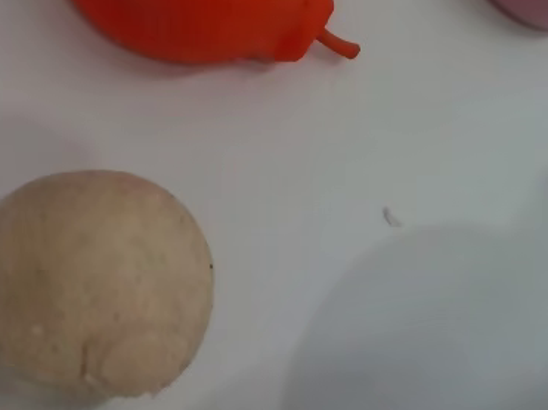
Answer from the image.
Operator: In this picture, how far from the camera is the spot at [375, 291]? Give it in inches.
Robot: 11.5 in
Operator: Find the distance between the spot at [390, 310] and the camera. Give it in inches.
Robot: 11.4 in
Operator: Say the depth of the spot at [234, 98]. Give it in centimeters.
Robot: 29.9 cm
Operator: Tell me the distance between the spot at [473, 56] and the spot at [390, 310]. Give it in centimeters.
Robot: 11.1 cm
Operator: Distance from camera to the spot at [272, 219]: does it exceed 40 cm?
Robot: no
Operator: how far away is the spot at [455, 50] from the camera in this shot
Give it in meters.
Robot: 0.338 m
